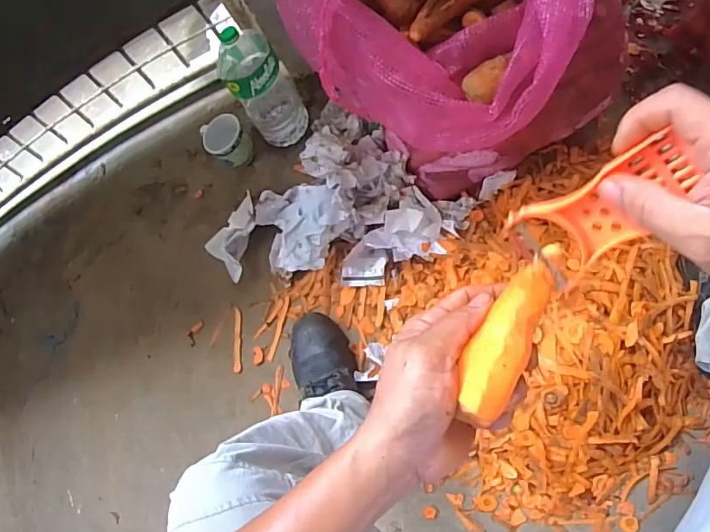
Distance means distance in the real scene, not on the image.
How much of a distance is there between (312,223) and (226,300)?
248 millimetres

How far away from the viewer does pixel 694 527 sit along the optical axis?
0.35 metres

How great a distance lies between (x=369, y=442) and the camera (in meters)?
0.30

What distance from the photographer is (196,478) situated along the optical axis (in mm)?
413

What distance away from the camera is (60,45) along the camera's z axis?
1078mm

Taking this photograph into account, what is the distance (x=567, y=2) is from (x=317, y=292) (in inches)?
25.13

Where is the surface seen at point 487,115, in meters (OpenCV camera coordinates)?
(0.157, -0.185, 0.621)

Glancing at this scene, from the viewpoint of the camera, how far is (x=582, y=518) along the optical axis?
0.73 m

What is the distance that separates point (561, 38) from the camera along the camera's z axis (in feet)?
1.74

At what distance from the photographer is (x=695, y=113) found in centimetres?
20.0

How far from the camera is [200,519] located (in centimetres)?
37.2

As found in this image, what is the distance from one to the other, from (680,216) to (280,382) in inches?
32.75

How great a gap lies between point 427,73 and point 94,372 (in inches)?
39.18

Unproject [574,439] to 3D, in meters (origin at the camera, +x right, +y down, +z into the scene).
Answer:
(0.308, 0.261, 0.706)

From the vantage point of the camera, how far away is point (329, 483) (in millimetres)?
310

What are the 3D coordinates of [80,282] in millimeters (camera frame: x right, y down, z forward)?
(-702, 45, 1207)
